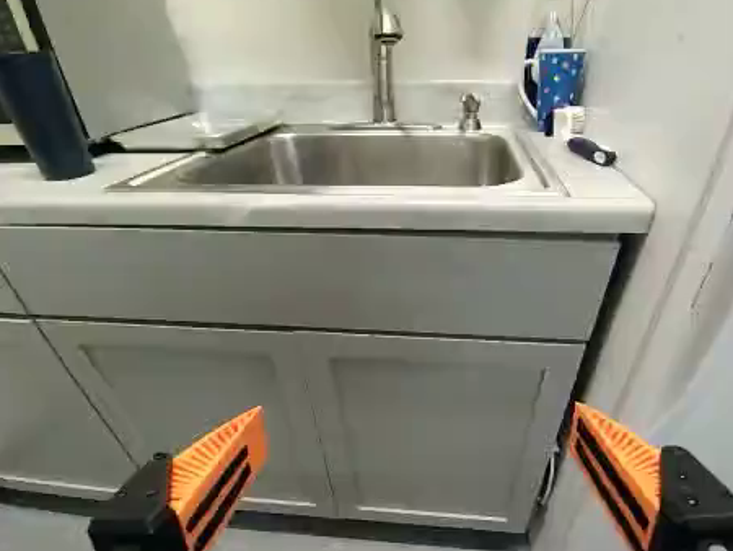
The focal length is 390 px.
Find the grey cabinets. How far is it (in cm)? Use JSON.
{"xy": [434, 421], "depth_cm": 68.1}
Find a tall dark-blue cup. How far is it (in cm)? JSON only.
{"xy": [36, 114], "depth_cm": 51.6}
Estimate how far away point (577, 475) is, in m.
0.645
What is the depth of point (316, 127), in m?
0.893
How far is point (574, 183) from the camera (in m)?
0.509
